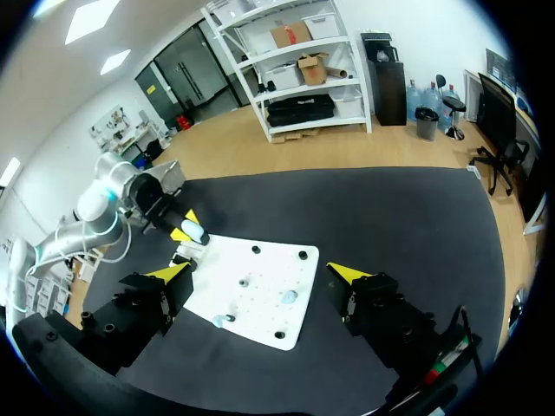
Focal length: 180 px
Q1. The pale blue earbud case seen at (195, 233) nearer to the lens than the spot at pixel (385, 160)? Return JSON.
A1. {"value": true}

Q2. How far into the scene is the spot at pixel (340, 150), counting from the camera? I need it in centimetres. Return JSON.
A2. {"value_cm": 155.7}

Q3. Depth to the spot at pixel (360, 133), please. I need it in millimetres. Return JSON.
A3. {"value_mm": 1625}

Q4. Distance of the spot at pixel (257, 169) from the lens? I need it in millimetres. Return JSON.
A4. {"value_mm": 1819}

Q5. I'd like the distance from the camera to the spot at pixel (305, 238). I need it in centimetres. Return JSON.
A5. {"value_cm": 29.2}

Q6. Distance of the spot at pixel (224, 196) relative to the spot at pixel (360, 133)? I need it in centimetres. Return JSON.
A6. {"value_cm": 174.4}

